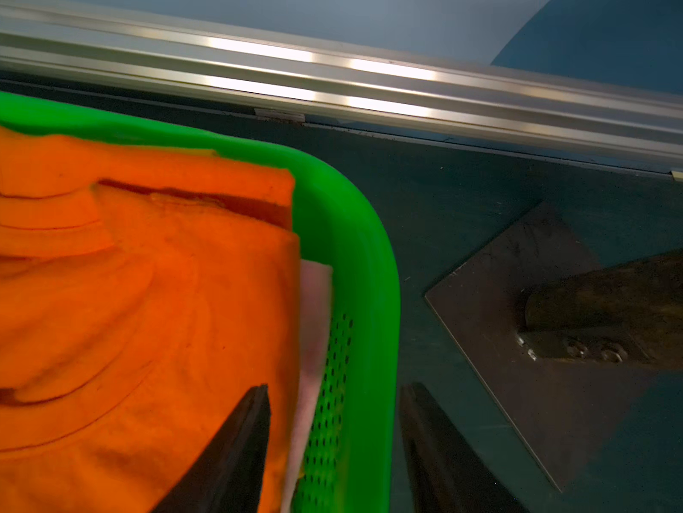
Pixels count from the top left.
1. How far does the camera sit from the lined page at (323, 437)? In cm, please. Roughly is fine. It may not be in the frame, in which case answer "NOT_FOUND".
NOT_FOUND
2. What's the range from the camera to pixel (93, 68)? In cm, please. Roughly is fine.
21 cm from the camera.
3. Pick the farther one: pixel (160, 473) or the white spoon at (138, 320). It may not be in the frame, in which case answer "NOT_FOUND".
NOT_FOUND
